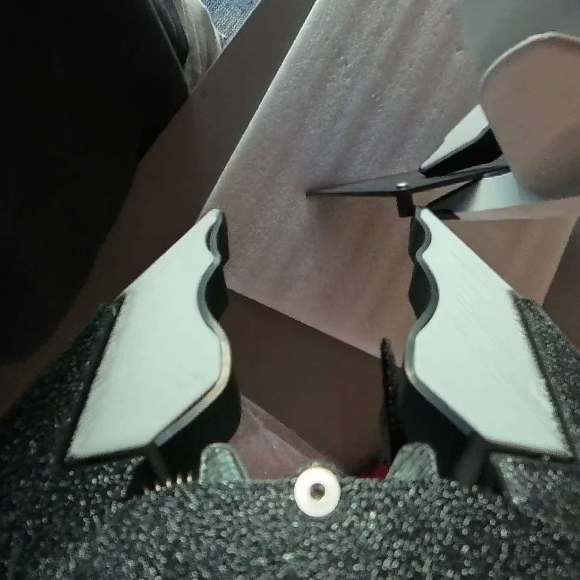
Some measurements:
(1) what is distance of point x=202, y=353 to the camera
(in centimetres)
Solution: approximately 8.0 centimetres
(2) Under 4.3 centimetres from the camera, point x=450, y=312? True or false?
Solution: false
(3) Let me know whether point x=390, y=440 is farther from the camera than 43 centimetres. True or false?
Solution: false
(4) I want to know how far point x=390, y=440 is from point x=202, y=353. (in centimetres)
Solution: approximately 24.9 centimetres
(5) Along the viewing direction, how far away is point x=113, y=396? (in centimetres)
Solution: approximately 7.4 centimetres
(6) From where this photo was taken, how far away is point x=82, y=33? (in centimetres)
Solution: approximately 12.9 centimetres
